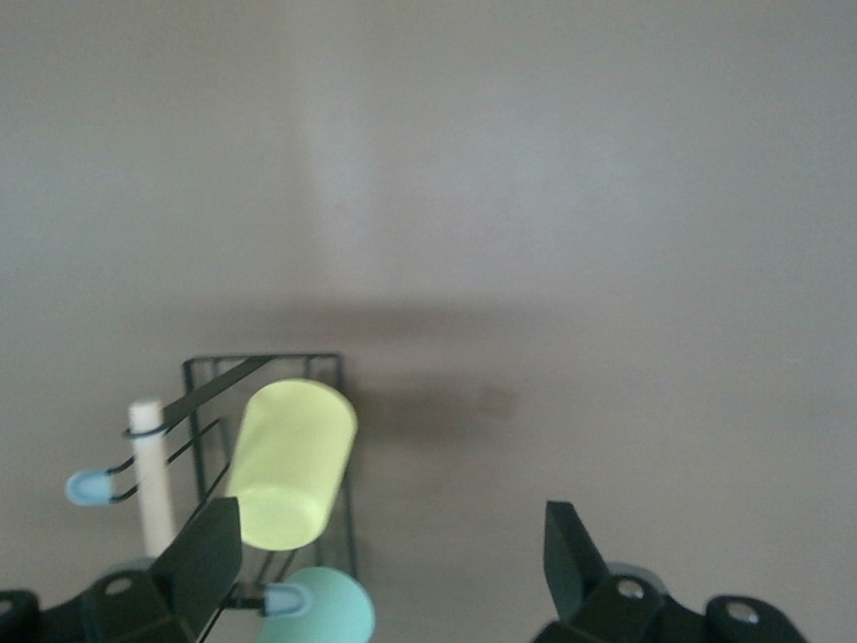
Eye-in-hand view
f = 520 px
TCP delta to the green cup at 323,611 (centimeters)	left by 5.4, down by 13.2, forward by 13.6
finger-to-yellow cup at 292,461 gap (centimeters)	14.4
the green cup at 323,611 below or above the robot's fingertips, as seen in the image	below
